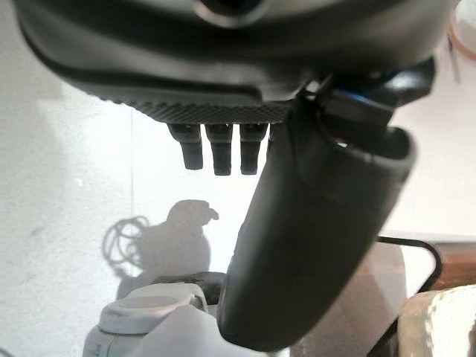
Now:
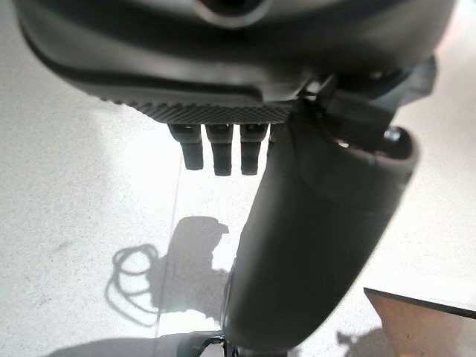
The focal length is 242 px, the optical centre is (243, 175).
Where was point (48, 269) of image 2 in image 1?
[27, 252]
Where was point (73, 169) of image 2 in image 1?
[28, 163]
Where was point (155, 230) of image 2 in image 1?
[117, 207]
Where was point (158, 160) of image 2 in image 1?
[109, 144]
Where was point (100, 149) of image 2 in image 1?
[50, 141]
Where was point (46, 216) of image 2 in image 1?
[13, 209]
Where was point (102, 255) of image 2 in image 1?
[73, 234]
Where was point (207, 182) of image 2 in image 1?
[159, 159]
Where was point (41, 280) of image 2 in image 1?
[22, 261]
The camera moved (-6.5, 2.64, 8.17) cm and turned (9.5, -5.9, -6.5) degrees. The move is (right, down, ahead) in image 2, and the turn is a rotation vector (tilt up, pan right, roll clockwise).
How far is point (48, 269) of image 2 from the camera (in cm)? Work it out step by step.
Same point in image 1: (27, 252)
Lens distortion: small
Corrected for the turn = (27, 252) rotated by (-9.5, 5.9, 6.5) degrees = (48, 266)
Disparity in y = 266 - 269 = -3 px, too small to triangulate
Depth by eye ≈ 40.2 cm
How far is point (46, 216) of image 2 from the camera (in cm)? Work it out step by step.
Same point in image 1: (13, 209)
Lens distortion: small
Corrected for the turn = (13, 209) rotated by (-9.5, 5.9, 6.5) degrees = (47, 223)
Disparity in y = 223 - 216 = 7 px, too small to triangulate
Depth by eye ≈ 42.9 cm
